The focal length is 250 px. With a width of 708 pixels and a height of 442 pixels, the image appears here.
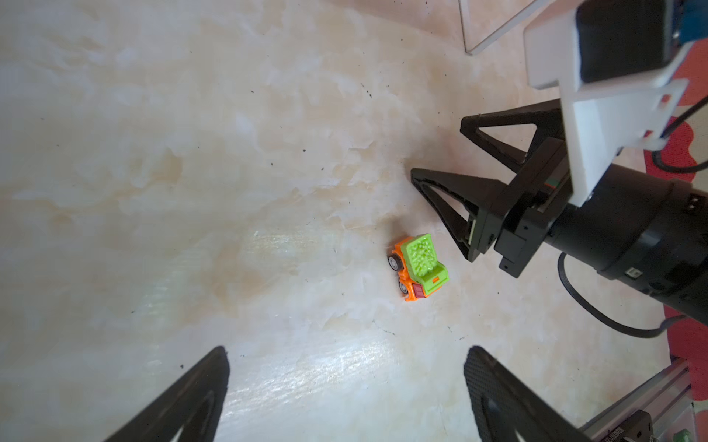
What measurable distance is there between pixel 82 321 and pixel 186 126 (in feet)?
0.373

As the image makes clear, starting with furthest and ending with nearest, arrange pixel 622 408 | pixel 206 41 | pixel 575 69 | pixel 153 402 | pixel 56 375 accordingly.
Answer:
1. pixel 622 408
2. pixel 206 41
3. pixel 56 375
4. pixel 575 69
5. pixel 153 402

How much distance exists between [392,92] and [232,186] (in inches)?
6.25

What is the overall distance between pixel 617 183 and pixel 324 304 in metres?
0.195

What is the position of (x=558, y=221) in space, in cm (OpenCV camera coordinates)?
(12.8, 0.3, 15.1)

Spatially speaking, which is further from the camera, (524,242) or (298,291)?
(298,291)

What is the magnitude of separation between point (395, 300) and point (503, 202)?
0.359 feet

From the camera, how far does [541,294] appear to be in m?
0.294

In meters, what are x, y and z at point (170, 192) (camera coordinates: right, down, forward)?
(-0.108, -0.014, 0.149)

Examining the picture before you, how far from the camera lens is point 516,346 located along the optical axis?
0.268 metres

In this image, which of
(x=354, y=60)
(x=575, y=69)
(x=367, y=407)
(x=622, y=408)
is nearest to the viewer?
(x=575, y=69)

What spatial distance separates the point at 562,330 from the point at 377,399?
0.266 meters

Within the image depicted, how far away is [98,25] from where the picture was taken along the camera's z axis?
0.142 metres

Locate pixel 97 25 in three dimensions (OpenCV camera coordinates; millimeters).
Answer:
(-144, -103, 141)

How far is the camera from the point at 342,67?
0.207 metres

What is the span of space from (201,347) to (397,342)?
144 mm

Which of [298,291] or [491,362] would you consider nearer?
[491,362]

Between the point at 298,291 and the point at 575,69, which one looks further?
the point at 298,291

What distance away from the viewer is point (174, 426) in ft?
0.216

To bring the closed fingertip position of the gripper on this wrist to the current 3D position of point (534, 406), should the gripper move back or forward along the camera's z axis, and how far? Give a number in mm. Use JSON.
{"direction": "back", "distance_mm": 30}

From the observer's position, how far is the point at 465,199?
0.570 feet

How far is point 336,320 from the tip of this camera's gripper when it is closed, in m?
0.094

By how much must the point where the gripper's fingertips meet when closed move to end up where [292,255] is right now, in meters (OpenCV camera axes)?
(-0.041, -0.024, 0.081)

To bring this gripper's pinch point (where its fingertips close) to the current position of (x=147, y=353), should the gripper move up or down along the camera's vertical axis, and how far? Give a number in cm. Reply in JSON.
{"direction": "down", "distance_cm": 2.1}

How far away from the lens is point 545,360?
0.941 ft

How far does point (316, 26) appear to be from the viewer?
7.88 inches

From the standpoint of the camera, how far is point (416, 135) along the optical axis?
9.21 inches
